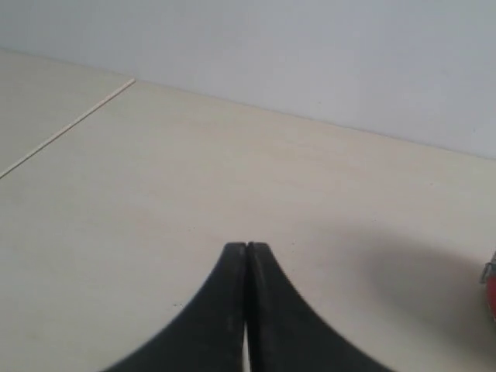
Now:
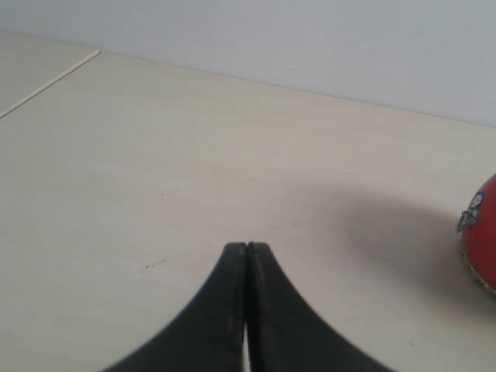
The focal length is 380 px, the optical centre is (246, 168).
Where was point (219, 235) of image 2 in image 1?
hidden
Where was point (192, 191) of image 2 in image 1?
[218, 226]
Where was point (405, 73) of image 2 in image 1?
[433, 111]
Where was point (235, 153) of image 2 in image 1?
[261, 189]
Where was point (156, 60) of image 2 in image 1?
[187, 90]
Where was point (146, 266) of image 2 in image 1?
[173, 304]
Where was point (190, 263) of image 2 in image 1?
hidden
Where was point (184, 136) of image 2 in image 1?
[211, 168]
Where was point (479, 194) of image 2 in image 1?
out of view
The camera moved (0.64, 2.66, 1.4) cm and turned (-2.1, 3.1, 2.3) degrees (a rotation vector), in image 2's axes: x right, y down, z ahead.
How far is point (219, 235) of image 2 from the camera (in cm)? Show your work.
In image 1: hidden, so can't triangulate
Estimated depth ≈ 35.9 cm
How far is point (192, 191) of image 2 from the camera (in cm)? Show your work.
In image 1: (218, 226)
Lens distortion: small
Corrected for the turn = (218, 226) rotated by (2.1, -3.1, -2.3) degrees = (199, 214)
Shift in y = 214 - 191 = 23 px
Pixels from centre = 214 - 168 = 46 px
Depth = (focal length · move down - pixels from centre · move ahead) / shift = (380 · 2.66 - 46 · 1.4) / 23 = (1010.8 - 64.4) / 23 = 946.4 / 23 = 41.1 cm
